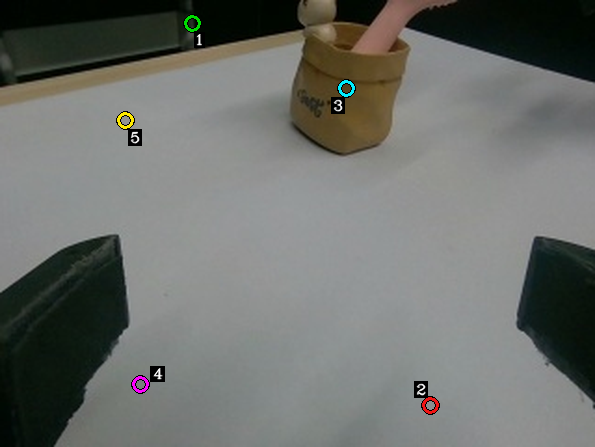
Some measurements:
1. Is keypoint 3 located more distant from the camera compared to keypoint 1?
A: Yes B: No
B: No
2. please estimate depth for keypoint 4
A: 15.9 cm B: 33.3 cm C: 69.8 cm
A: 15.9 cm
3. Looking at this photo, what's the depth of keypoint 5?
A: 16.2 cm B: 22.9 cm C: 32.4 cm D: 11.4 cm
C: 32.4 cm
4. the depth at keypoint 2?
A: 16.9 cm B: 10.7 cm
A: 16.9 cm
